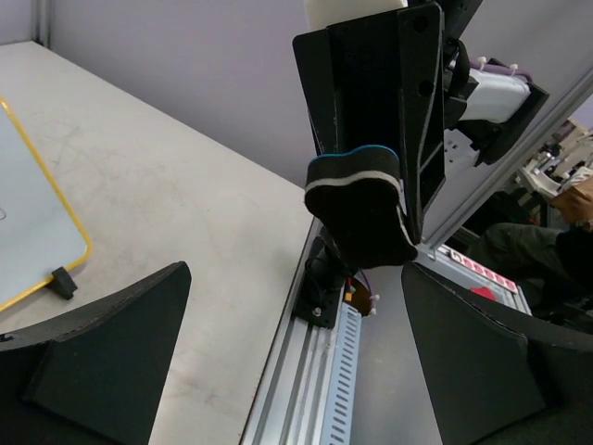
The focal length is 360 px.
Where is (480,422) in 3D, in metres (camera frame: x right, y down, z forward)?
(0.044, 0.047, 0.087)

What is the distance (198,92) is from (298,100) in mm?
228

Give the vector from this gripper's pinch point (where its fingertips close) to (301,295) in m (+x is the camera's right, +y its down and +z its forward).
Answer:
(0.006, 0.088, 0.422)

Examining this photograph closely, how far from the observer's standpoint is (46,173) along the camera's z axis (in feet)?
1.354

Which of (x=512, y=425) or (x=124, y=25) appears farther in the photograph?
(x=124, y=25)

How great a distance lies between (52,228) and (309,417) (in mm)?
373

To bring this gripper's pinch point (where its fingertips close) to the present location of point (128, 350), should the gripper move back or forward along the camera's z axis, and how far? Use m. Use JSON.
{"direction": "back", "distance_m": 0.051}

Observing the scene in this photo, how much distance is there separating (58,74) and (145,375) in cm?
82.5

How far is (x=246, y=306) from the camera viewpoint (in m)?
0.522

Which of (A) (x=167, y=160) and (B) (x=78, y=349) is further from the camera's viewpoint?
(A) (x=167, y=160)

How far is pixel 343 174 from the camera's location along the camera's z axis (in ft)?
0.447

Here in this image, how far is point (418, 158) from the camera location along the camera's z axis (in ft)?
0.598

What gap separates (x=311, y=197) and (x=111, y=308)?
0.079 metres

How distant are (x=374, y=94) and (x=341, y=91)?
1.9 centimetres

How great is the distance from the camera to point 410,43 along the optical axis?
0.602ft

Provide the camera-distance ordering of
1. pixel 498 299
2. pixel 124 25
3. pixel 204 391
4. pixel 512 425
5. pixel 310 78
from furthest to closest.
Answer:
pixel 498 299, pixel 124 25, pixel 204 391, pixel 310 78, pixel 512 425

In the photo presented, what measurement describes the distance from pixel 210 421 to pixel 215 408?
1.5 centimetres

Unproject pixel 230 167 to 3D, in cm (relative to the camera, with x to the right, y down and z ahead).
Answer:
(-14.2, -12.6, 75.6)

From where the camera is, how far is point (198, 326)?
0.466 m

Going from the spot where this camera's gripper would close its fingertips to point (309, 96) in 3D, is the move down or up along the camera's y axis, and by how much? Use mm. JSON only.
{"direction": "up", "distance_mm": 91}

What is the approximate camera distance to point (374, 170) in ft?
0.436

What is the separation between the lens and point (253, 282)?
1.841 feet

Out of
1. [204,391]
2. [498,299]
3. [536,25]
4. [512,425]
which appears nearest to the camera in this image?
[512,425]

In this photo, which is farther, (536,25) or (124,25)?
(124,25)

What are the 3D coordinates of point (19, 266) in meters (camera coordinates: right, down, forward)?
(-0.290, 0.040, 0.374)

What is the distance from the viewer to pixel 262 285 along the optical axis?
564 mm

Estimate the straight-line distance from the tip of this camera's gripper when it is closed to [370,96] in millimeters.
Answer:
116
